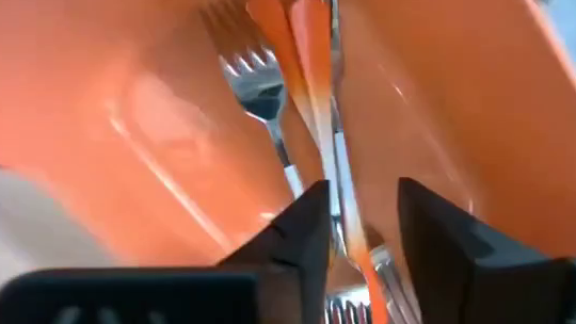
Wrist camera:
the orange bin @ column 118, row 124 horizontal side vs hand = left
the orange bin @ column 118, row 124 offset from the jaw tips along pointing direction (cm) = 3.8
